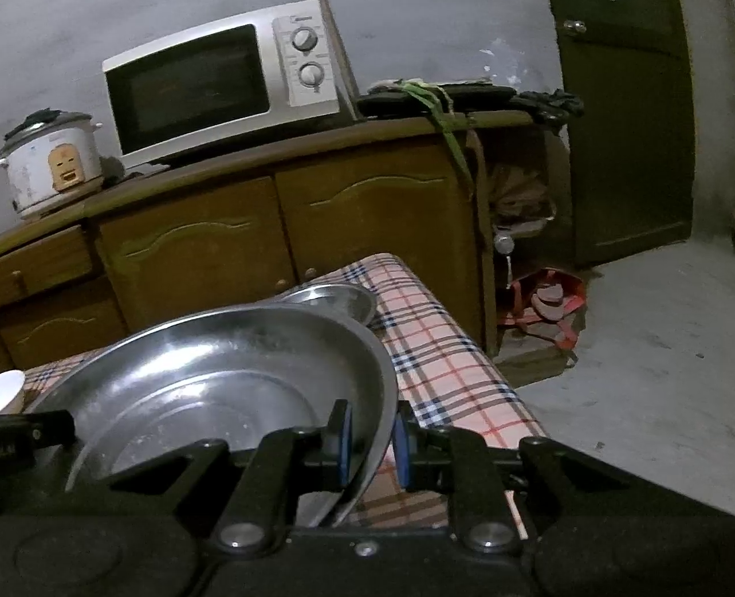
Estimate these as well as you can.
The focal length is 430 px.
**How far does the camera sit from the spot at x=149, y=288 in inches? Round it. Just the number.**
29

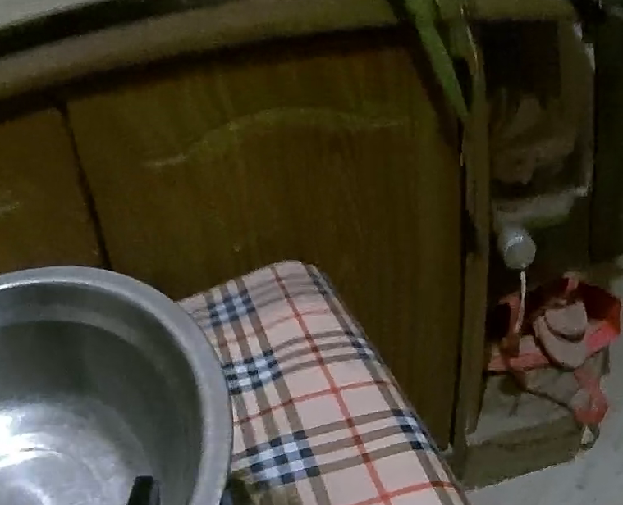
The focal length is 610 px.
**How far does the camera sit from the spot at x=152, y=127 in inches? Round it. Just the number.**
22

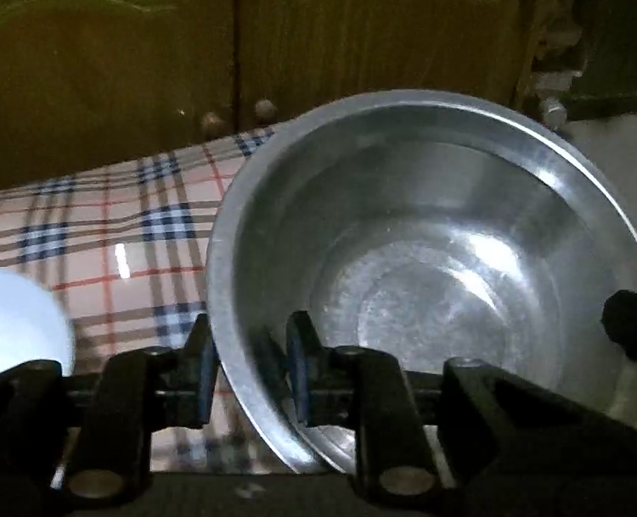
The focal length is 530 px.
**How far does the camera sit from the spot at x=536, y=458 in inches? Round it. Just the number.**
3

